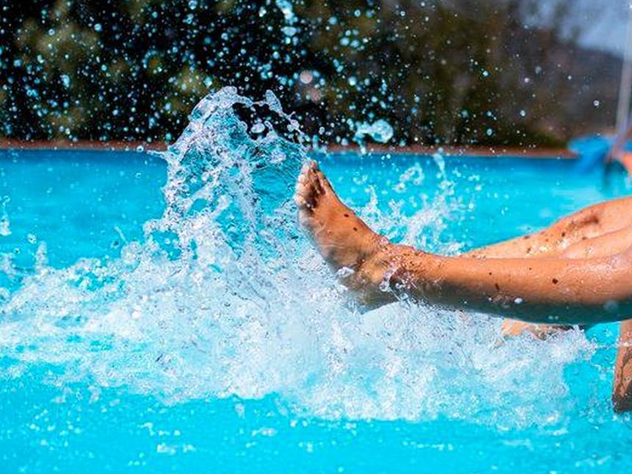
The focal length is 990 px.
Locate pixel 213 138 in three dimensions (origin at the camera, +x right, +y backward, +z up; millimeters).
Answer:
(-281, -2723, 269)

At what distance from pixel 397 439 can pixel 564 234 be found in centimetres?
89

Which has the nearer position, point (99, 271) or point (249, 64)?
point (99, 271)

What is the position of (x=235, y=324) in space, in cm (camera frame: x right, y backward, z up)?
(-20, -241, -21)

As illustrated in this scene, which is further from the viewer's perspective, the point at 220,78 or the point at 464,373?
the point at 220,78

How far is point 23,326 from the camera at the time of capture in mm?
2651

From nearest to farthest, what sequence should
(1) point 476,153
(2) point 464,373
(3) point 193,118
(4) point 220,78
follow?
(2) point 464,373 < (3) point 193,118 < (4) point 220,78 < (1) point 476,153

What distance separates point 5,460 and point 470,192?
371 centimetres

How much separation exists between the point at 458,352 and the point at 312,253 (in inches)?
16.3

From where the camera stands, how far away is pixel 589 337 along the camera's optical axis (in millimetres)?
2771

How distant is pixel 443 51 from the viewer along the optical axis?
278 inches

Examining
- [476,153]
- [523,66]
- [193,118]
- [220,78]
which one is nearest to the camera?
[193,118]

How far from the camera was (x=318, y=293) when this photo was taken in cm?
231

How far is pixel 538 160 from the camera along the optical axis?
662 centimetres

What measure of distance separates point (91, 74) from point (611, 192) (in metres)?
3.11

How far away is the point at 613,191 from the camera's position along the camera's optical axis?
5.70 m

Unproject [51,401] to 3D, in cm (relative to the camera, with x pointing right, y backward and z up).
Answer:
(-57, -217, -36)

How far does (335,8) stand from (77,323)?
3941 mm

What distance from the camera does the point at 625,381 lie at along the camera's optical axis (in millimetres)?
2198

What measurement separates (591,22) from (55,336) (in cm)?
661

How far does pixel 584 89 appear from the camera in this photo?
8445 mm

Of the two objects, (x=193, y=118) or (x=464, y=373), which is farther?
(x=193, y=118)

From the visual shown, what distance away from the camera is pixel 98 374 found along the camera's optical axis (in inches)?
91.3
